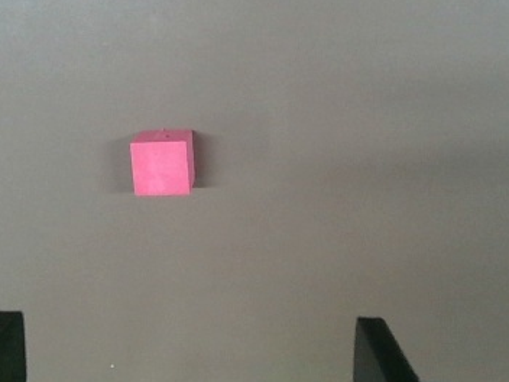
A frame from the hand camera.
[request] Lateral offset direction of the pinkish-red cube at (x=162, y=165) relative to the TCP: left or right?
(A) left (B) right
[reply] (A)
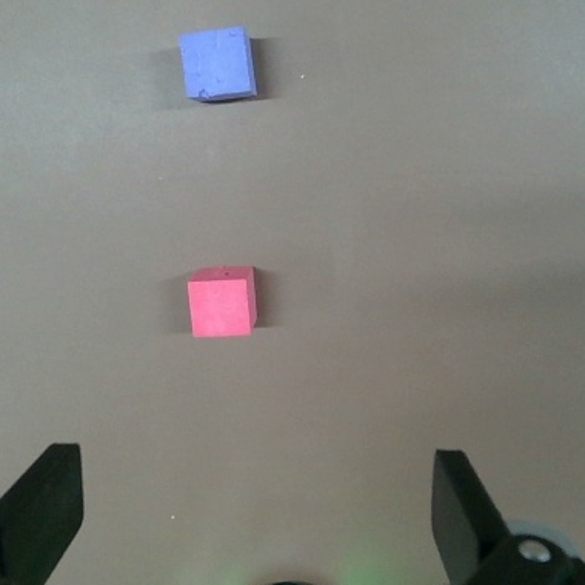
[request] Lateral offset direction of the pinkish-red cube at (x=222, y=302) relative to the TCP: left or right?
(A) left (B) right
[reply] (A)
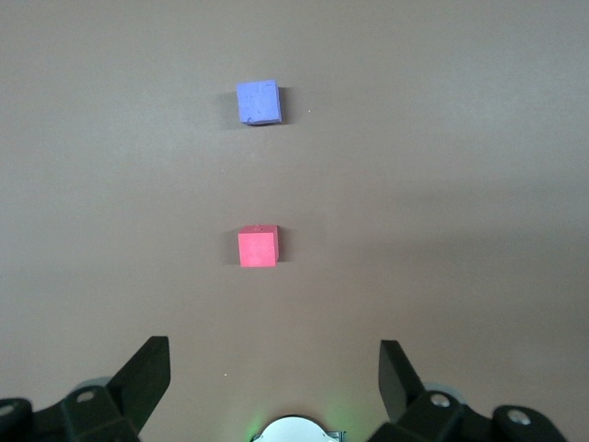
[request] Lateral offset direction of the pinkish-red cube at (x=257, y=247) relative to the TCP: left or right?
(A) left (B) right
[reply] (A)
